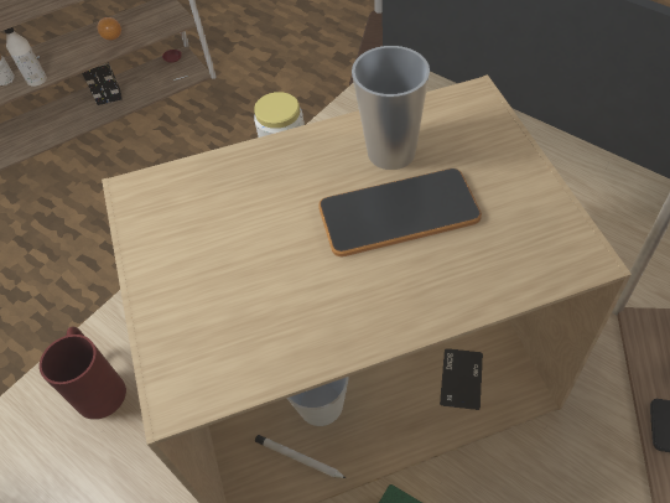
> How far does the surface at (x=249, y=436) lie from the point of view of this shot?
Somewhere near 0.876 metres.
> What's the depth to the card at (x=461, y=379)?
0.895 metres.
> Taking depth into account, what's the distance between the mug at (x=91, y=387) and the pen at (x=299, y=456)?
approx 0.275 metres
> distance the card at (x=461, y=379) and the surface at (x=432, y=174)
It's about 0.340 metres.
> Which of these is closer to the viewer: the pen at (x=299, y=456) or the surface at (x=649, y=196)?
The pen at (x=299, y=456) is closest.
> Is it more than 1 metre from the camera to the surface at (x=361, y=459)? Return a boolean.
false
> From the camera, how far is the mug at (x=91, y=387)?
It's roughly 0.852 metres from the lens.
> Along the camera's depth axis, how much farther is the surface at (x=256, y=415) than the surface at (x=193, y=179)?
0.176 metres.
